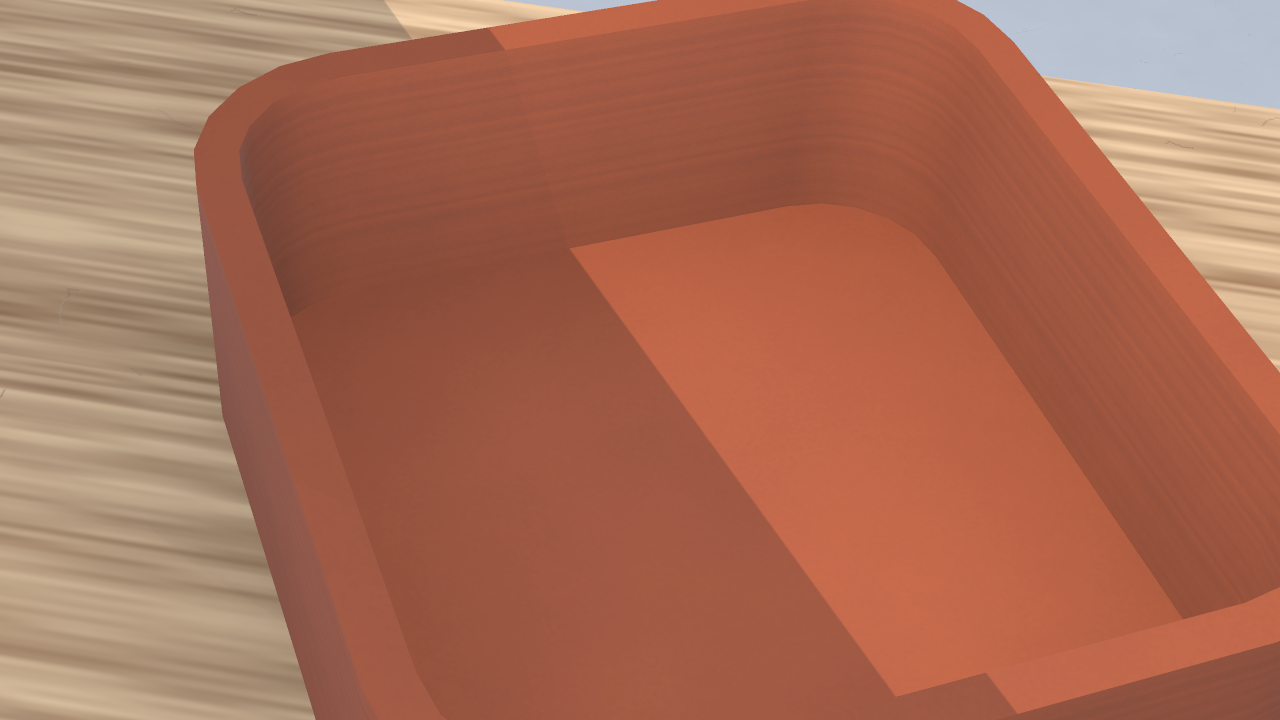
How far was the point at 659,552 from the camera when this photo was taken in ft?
0.991

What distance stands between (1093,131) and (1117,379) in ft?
0.308

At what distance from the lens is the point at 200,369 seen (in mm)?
328

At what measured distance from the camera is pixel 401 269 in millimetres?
339

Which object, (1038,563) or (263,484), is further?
(1038,563)

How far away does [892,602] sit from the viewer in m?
0.298

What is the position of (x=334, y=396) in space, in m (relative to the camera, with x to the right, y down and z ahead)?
(-0.046, 0.006, 0.321)

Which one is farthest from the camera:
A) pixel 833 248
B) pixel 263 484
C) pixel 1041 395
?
pixel 833 248

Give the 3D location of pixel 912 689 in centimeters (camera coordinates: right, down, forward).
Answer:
(3.7, 4.5, 28.7)

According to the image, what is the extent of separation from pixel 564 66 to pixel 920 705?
129 millimetres

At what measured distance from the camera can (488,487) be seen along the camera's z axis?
0.309 meters

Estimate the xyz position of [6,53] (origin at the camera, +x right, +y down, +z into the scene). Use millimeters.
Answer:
(-115, -55, 382)

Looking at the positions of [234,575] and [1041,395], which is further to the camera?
[1041,395]

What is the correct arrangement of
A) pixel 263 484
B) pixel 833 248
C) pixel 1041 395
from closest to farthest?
1. pixel 263 484
2. pixel 1041 395
3. pixel 833 248

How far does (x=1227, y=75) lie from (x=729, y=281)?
1.314 meters

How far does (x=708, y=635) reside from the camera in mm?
292

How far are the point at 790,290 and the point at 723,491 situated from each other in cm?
4.6

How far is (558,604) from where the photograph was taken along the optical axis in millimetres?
294

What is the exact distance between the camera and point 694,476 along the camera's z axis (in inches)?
12.33

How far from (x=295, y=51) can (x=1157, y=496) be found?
0.589 ft

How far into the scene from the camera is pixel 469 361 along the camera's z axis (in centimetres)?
32.8

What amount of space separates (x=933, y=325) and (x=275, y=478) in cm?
11.9
